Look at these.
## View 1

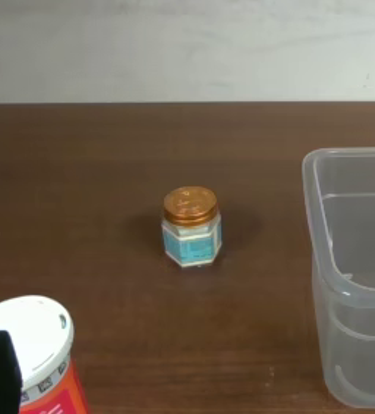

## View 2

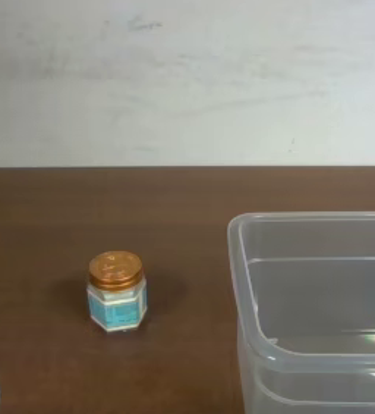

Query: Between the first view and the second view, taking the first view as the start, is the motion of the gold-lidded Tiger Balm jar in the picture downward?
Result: Yes
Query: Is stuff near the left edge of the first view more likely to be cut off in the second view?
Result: Yes
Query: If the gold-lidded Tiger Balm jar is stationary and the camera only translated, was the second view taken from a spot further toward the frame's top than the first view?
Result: Yes
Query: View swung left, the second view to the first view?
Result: Yes
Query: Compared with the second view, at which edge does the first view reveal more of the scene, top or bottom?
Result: Bottom
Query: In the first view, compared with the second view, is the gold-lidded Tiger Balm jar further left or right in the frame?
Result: Right
